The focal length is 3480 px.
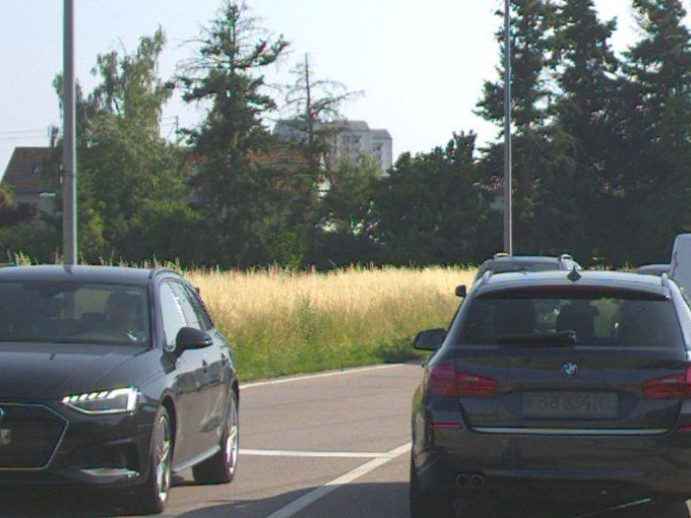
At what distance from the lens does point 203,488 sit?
2089 cm

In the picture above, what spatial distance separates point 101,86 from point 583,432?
19003 millimetres

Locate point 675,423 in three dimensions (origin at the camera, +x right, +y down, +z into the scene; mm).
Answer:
(1759, 871, 18557)

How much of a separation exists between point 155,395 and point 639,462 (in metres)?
3.40

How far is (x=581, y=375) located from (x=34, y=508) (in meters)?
3.52

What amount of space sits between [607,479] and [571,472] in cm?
25

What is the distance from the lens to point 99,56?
36913mm

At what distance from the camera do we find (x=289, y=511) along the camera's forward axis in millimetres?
20328

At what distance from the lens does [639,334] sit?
18.6m

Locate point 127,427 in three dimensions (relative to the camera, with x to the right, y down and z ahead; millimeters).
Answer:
(-1266, 976, 20376)

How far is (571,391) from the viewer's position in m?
18.6

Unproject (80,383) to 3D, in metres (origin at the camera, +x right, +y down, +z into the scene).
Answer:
(-1.55, 0.73, 20.57)

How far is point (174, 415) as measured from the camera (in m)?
20.5

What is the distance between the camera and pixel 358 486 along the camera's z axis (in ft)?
73.7

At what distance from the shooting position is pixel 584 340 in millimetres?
18654

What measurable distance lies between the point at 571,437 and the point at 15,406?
3.59 meters

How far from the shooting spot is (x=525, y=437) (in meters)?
18.6

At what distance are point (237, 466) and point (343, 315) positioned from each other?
30.3 m
